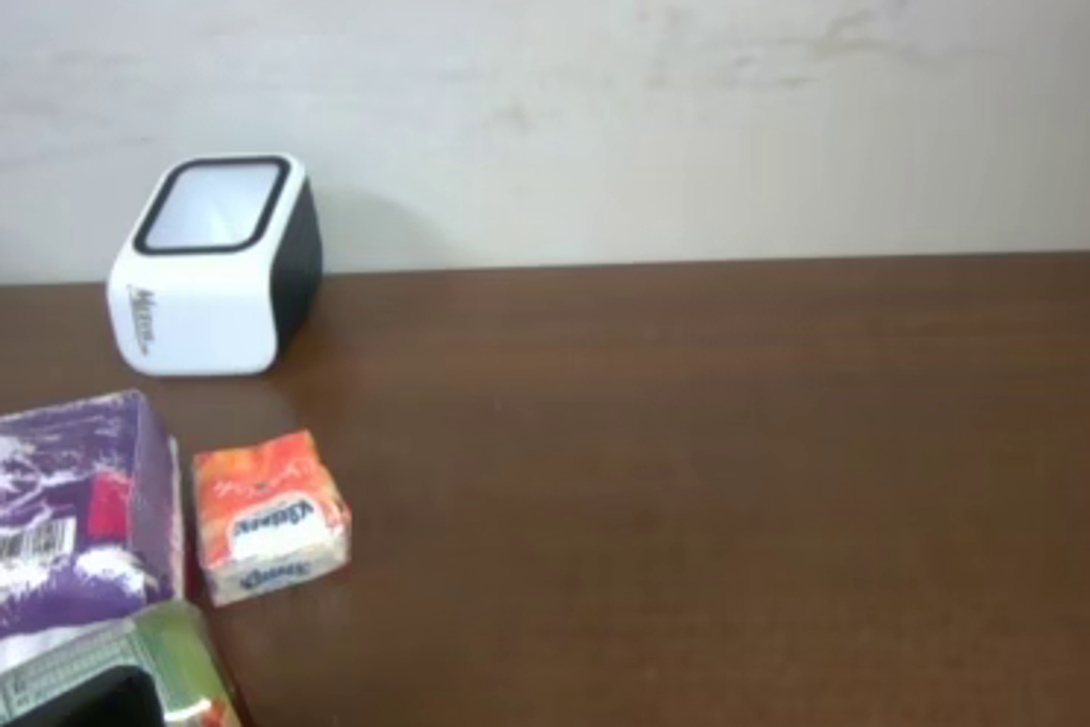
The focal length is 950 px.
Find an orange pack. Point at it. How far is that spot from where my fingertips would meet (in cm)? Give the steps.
Where the fingertips would meet: pixel (622, 722), depth ~ 9.5 cm
Orange pack: pixel (271, 508), depth ~ 36.9 cm
Ahead = object depth - fingertip depth = 36.9 - 9.5 = 27.4 cm
Right of the fingertips ~ -13.7 cm
Down from the fingertips ~ 1.8 cm
Straight-line distance = sqrt(ahead**2 + right**2 + down**2) = sqrt(27.4**2 + (-13.7)**2 + 1.8**2) = 30.7 cm
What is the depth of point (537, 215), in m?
0.618
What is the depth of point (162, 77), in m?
0.584
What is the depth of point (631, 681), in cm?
32.0
